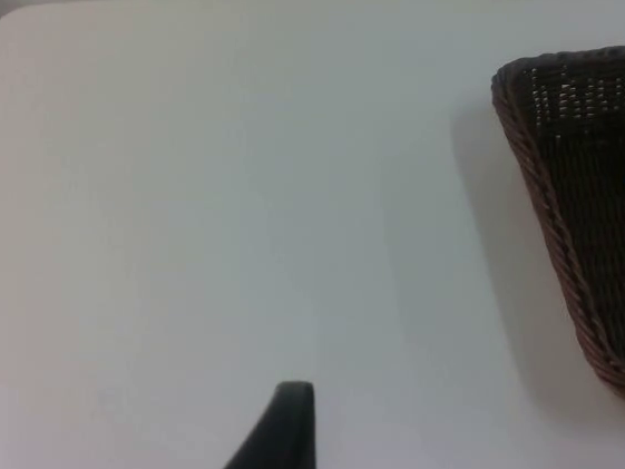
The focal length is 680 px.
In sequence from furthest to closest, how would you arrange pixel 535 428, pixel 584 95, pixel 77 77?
pixel 77 77 > pixel 584 95 > pixel 535 428

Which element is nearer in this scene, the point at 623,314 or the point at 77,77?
the point at 623,314

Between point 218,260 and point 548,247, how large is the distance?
22.9 centimetres

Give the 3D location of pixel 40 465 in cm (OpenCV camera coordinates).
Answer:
(-15.9, 13.5, 40.7)

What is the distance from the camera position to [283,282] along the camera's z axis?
1.587ft

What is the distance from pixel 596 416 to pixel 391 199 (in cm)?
21.3

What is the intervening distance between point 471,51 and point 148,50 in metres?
0.311

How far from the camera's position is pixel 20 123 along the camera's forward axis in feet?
2.001

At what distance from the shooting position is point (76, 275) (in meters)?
0.497

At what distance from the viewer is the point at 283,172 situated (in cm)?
55.6

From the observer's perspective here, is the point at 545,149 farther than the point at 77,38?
No

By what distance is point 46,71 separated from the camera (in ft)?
2.157

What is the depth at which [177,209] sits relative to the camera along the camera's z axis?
0.534 metres

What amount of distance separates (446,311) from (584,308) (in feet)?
0.329

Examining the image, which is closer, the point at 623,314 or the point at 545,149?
the point at 623,314

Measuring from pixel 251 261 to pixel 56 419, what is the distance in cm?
16.2

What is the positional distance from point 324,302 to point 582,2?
446 mm

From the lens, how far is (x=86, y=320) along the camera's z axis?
0.472 m

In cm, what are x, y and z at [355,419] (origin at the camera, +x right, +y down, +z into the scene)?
(2.6, 11.2, 41.4)

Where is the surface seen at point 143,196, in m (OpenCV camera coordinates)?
(-0.133, -0.030, 0.545)

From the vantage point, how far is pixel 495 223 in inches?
20.00

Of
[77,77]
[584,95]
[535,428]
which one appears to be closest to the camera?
[535,428]

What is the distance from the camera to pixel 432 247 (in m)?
0.496
